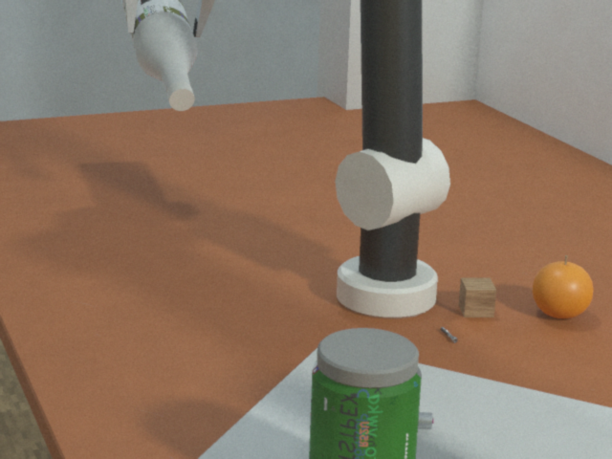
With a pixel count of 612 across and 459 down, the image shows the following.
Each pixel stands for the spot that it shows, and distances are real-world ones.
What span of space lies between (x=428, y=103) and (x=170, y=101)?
2.770ft

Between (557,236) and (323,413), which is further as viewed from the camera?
(557,236)

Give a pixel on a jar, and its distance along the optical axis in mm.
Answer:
(364, 396), 915 mm

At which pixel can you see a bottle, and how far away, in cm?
(165, 47), 149.8 cm

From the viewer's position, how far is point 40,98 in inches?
145.84

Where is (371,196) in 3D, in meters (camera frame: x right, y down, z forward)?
(0.069, -0.035, 1.295)

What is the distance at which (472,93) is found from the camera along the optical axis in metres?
2.231

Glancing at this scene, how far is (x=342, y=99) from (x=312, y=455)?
1.253m

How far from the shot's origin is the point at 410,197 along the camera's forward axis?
1.292m

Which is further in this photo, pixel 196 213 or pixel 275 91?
pixel 275 91

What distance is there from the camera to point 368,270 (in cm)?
134.3

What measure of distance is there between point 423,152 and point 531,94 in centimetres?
80.4

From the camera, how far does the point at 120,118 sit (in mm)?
2047

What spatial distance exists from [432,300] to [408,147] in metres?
0.177

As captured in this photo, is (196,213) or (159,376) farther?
(196,213)

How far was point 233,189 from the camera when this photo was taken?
5.642 ft

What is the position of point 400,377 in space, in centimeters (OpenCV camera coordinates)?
(7.0, 11.0, 92.1)

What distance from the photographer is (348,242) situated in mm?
1543

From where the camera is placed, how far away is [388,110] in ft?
4.187
